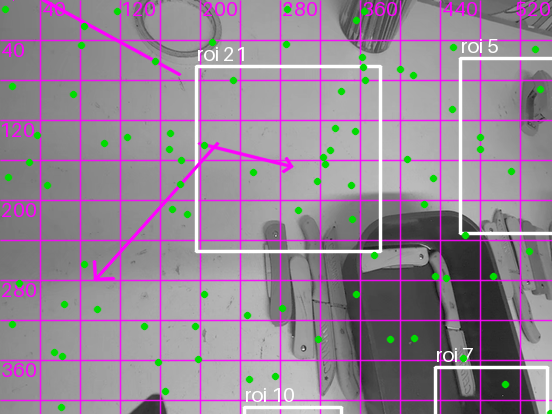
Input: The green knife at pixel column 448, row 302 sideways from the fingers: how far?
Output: right by 16.4 centimeters
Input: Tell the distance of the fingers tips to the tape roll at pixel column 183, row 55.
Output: roughly 36.8 centimeters
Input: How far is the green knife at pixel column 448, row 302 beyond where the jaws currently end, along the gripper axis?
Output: roughly 21.6 centimeters
